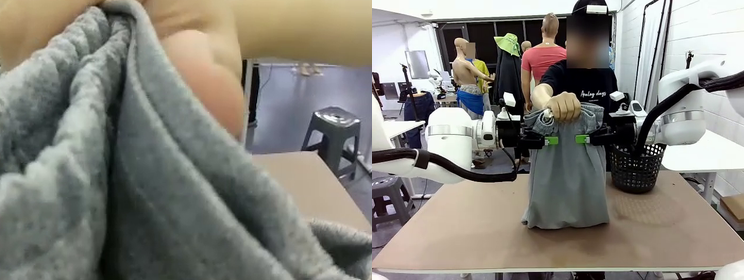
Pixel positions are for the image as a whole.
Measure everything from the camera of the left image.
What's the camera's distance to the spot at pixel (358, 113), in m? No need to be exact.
3.4 m
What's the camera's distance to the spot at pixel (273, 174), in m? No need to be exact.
0.9 m
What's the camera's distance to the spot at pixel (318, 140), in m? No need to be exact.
2.5 m
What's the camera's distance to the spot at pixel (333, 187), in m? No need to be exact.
0.8 m
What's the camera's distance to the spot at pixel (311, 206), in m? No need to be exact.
0.8 m
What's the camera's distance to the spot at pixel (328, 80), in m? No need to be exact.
4.2 m
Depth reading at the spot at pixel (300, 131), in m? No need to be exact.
3.0 m
